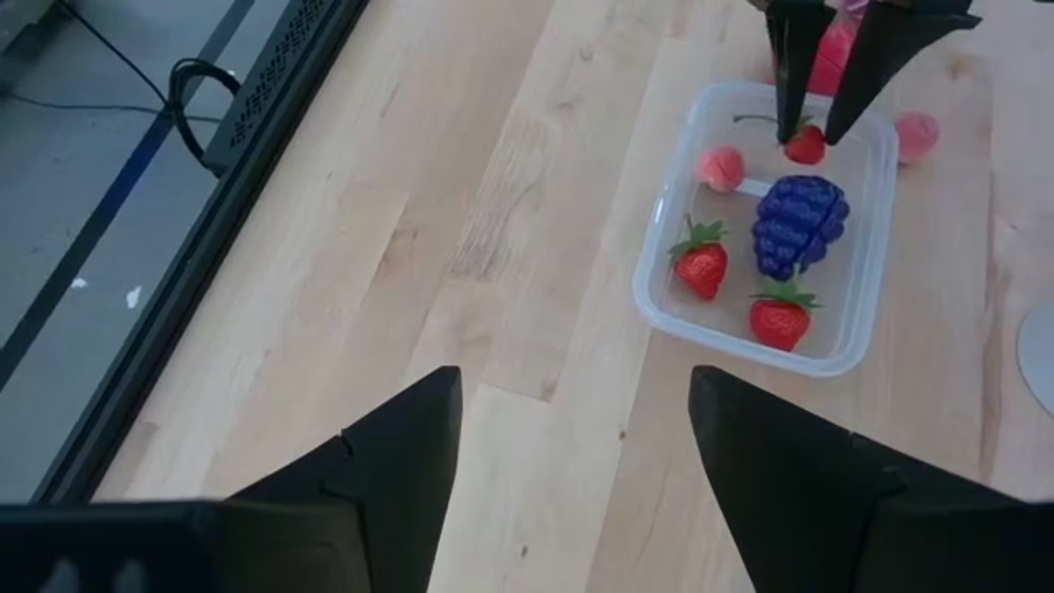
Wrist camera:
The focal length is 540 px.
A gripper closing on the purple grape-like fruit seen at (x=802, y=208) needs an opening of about 2.5 inches.
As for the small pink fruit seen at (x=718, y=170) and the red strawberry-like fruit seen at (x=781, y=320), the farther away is the small pink fruit.
